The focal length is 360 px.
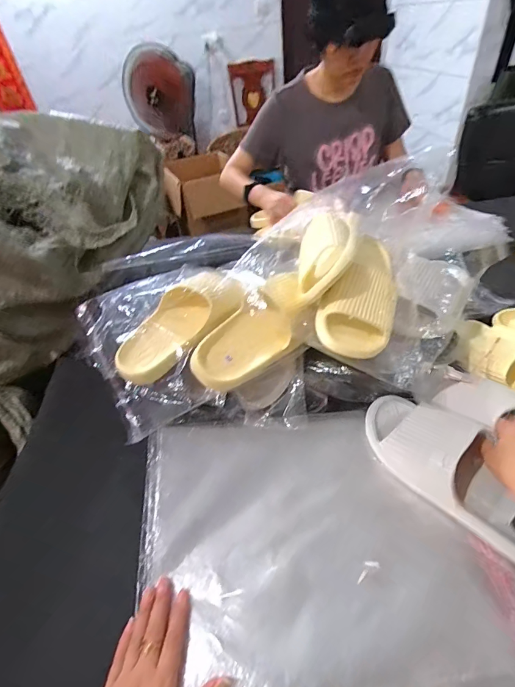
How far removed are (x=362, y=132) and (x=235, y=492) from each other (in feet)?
3.566

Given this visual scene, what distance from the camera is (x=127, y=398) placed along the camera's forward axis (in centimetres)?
51.9

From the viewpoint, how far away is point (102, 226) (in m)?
0.667

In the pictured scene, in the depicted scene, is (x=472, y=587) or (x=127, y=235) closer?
(x=472, y=587)

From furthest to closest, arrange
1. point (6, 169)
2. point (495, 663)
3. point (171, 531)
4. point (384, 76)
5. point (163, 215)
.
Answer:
1. point (163, 215)
2. point (384, 76)
3. point (6, 169)
4. point (171, 531)
5. point (495, 663)

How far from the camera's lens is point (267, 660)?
0.341 m

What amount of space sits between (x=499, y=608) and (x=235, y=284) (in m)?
0.472

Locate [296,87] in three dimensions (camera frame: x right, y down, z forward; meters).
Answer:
(0.110, -0.725, 1.007)

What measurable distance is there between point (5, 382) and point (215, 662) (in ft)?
2.026

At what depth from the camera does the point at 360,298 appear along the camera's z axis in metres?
0.468

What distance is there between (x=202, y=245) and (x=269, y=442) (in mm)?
362

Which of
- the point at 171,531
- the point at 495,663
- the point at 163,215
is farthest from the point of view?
the point at 163,215

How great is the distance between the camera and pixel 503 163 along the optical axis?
1481 mm

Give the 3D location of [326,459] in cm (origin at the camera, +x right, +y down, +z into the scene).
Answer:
(9.3, 15.6, 47.8)

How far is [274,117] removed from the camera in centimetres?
105.2

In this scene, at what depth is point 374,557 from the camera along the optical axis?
0.396 m

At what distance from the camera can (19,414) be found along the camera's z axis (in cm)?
63.9

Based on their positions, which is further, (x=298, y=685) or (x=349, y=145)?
(x=349, y=145)

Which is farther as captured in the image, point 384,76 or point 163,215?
point 163,215

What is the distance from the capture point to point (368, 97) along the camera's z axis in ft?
3.430

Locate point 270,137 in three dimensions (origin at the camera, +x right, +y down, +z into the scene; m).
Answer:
(0.038, -0.628, 1.085)

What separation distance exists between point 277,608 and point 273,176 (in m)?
1.151

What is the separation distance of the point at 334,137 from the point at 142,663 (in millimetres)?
1256
